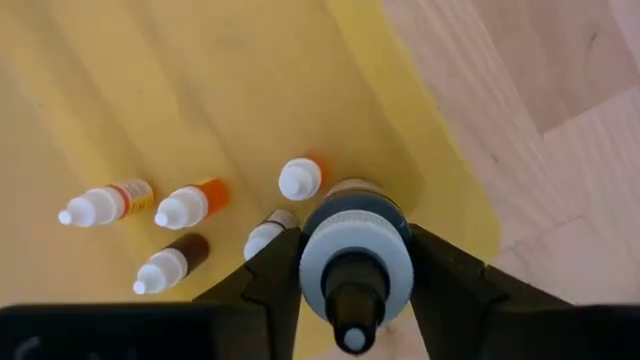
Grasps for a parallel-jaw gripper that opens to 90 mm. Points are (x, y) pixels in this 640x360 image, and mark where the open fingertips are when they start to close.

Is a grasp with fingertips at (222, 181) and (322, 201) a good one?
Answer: No

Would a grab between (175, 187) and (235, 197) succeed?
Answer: Yes

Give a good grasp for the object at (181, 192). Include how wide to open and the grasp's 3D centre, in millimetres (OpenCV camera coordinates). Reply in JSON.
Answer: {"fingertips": [[188, 162], [220, 232]], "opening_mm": 39, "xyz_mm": [-60, 8, 164]}

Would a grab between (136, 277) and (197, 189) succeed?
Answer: No

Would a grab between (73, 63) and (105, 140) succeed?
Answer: No

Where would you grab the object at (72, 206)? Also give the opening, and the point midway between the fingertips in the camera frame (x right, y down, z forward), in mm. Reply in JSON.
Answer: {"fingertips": [[111, 161], [137, 234]], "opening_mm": 40, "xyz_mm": [-104, 9, 168]}

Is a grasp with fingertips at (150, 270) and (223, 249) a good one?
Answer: Yes

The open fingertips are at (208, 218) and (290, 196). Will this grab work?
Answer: No

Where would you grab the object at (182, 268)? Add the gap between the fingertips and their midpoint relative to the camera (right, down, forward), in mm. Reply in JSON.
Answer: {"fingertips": [[164, 227], [181, 287]], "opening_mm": 34, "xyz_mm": [-79, 40, 170]}

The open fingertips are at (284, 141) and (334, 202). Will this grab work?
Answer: Yes

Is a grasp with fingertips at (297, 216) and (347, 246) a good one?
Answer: No

